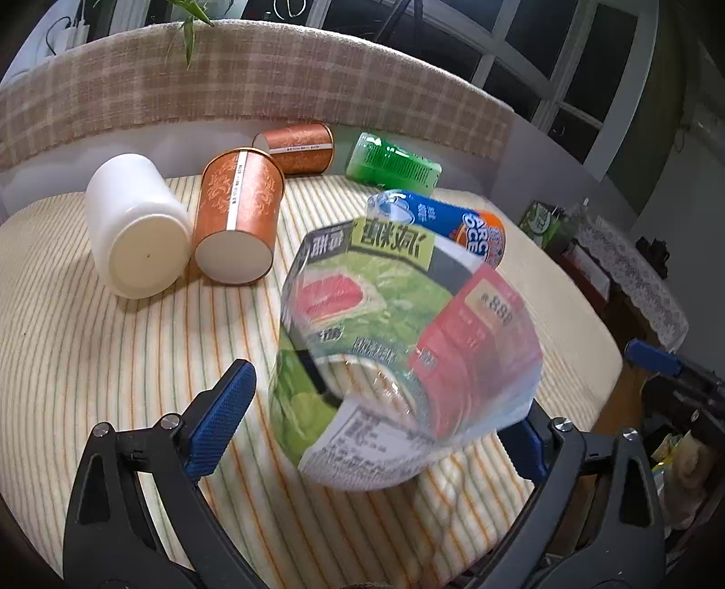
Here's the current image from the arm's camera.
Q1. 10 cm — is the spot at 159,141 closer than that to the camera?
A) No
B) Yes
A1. A

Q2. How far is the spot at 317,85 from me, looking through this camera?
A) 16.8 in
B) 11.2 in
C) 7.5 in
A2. B

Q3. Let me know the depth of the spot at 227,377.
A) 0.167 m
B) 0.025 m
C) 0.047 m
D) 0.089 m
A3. D

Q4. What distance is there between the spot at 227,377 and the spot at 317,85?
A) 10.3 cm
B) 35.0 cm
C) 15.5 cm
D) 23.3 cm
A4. B

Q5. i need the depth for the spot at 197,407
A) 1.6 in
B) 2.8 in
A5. B

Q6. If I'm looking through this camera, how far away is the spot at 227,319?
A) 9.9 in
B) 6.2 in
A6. B

